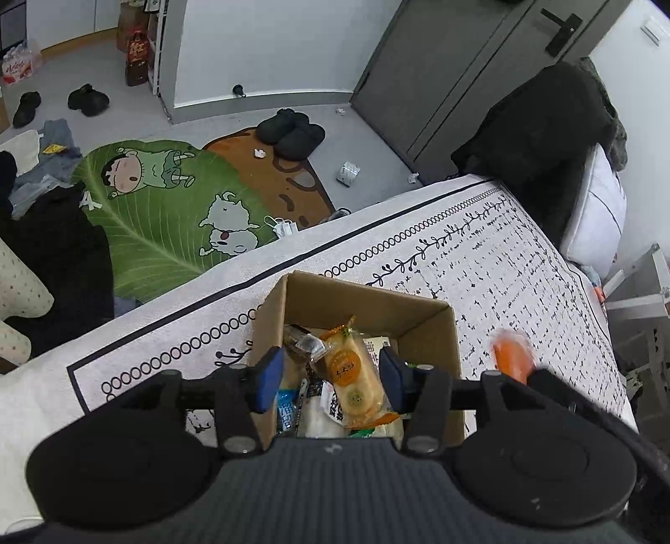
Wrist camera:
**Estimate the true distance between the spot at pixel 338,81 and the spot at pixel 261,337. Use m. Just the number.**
1.44

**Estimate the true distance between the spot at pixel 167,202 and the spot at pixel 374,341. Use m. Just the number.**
0.80

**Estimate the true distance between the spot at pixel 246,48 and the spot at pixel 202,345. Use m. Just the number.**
1.11

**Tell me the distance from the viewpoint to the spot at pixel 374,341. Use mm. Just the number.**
296

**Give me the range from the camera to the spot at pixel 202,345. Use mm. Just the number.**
263

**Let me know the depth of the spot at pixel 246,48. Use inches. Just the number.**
34

